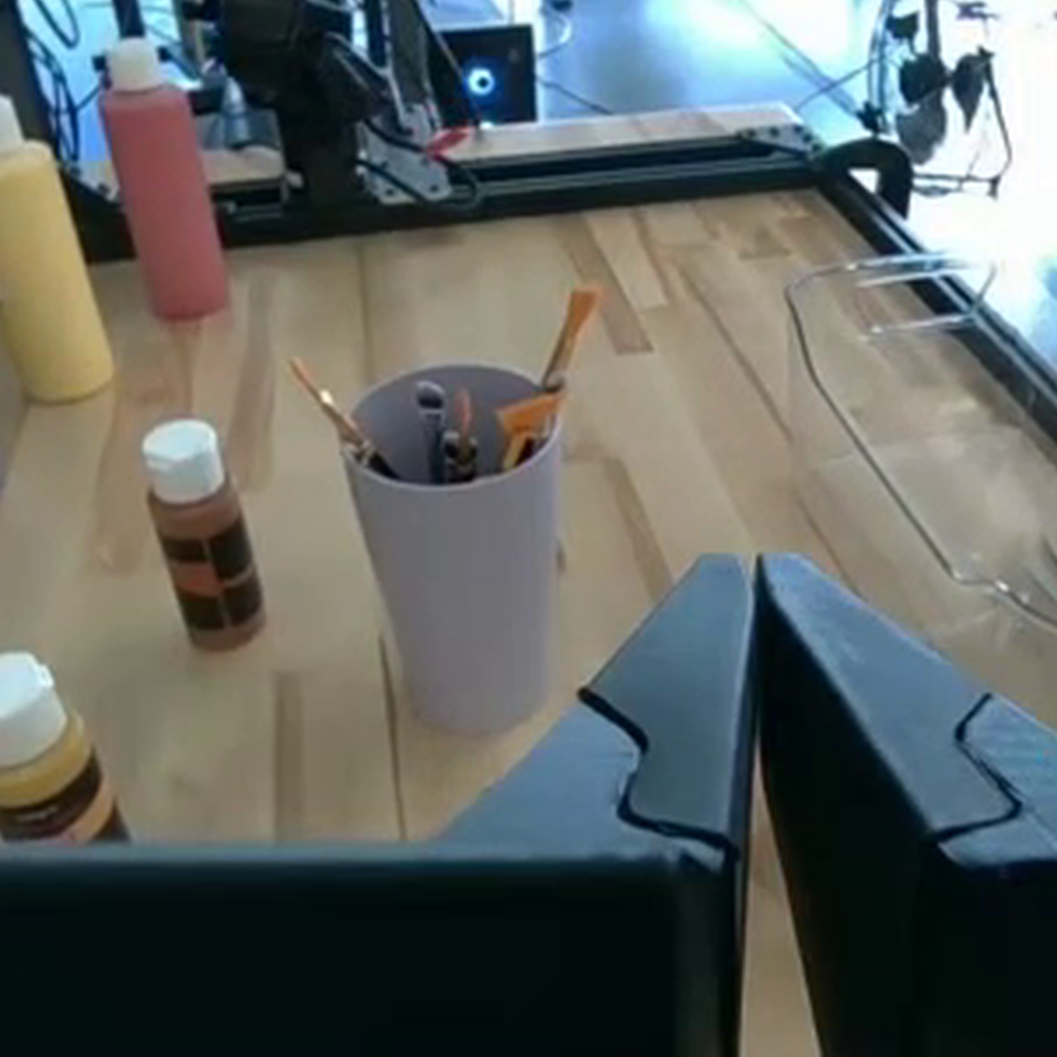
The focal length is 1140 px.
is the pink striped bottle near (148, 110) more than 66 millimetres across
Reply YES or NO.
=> NO
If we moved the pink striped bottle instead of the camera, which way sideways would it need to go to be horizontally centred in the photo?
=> right
